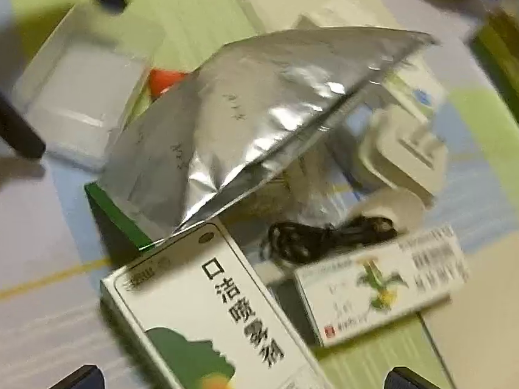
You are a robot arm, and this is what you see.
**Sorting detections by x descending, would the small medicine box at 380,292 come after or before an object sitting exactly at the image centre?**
Before

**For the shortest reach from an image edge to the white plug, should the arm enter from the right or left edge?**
Right

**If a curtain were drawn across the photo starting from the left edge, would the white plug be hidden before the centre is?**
No

